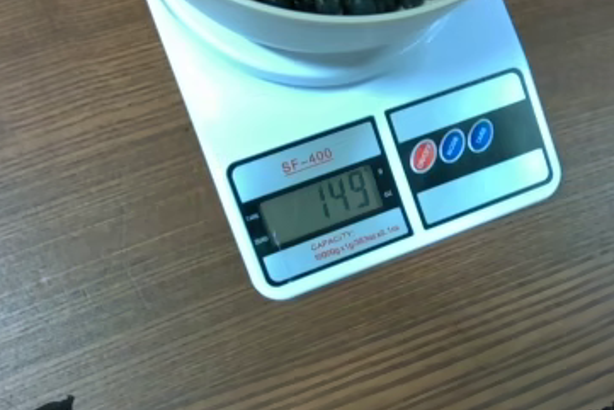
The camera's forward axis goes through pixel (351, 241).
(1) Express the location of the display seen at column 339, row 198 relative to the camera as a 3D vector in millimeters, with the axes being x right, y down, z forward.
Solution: (-5, -19, 240)
